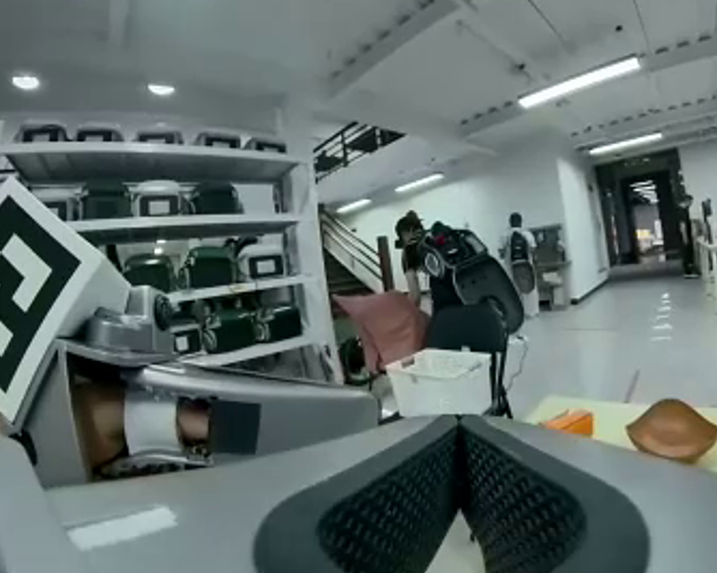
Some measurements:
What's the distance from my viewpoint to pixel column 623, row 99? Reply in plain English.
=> The depth is 9.6 ft.
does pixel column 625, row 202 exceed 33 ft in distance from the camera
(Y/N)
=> N.
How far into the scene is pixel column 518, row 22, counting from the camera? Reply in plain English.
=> 6.2 ft, roughly.
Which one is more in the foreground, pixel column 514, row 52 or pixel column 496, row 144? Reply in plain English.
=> Pixel column 514, row 52 is the nearer one.
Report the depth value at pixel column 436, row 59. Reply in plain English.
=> 8.4 ft from the camera.
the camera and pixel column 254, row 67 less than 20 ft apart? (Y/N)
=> Y.
